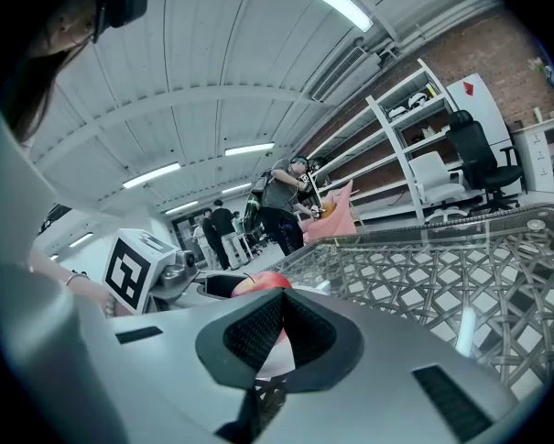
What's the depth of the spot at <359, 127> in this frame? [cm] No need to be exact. 223 cm
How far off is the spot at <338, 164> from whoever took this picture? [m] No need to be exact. 2.92 m
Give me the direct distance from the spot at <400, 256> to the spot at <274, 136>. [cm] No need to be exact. 400 cm
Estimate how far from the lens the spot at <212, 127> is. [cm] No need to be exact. 230 cm
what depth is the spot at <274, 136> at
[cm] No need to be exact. 339 cm
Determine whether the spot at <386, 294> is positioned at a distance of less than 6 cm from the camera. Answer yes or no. no
